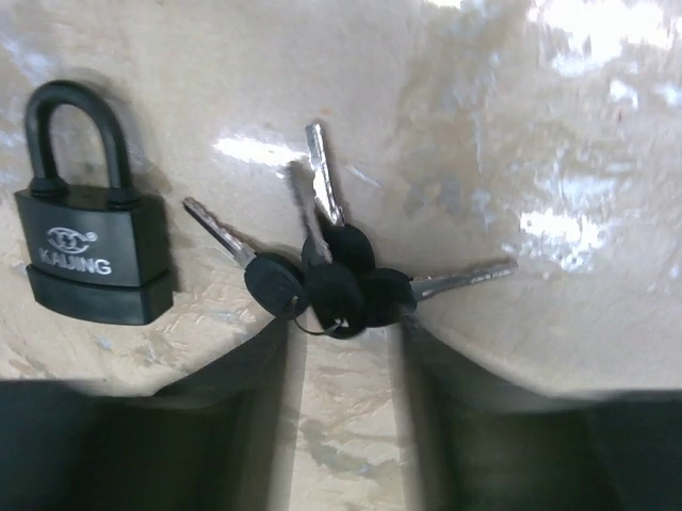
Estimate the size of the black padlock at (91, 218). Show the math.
Real size ≈ 8.9 cm
Edge pixels: (73, 82), (105, 323)
Size in pixels = √((105 - 73)² + (323 - 82)²) = 243 px
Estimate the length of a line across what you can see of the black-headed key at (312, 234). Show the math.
Real size ≈ 6.7 cm
Edge pixels: (287, 165), (350, 337)
Size in pixels = √((350 - 287)² + (337 - 165)²) = 183 px
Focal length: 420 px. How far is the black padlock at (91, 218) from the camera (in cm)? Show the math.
Depth = focal length × real size / size in pixels = 420 × 8.9 / 243 = 15.4 cm
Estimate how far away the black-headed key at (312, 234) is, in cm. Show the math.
Depth = focal length × real size / size in pixels = 420 × 6.7 / 183 = 15.4 cm
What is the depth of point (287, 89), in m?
0.136
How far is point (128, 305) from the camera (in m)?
0.161
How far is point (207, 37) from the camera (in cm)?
13.4
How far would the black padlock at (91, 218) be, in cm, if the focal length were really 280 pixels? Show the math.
Depth = focal length × real size / size in pixels = 280 × 8.9 / 243 = 10.3 cm
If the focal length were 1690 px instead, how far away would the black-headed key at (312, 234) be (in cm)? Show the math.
Depth = focal length × real size / size in pixels = 1690 × 6.7 / 183 = 61.9 cm
